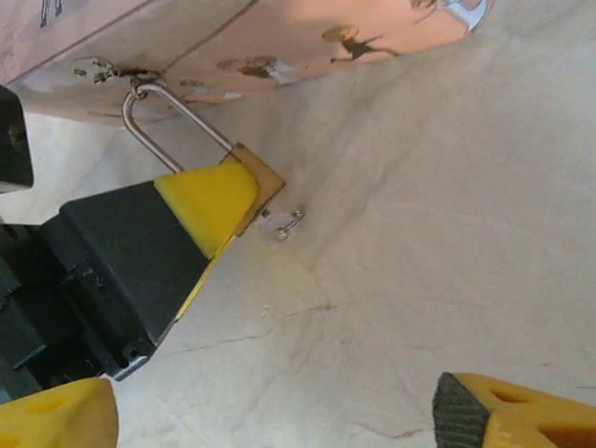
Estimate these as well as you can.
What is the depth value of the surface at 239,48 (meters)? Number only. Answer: 0.173
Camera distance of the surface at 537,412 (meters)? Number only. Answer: 0.076
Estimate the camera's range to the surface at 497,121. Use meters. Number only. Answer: 0.159
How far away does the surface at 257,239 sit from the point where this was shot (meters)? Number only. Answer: 0.228
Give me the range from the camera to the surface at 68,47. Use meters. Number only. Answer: 0.175
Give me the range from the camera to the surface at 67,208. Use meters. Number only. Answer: 0.168
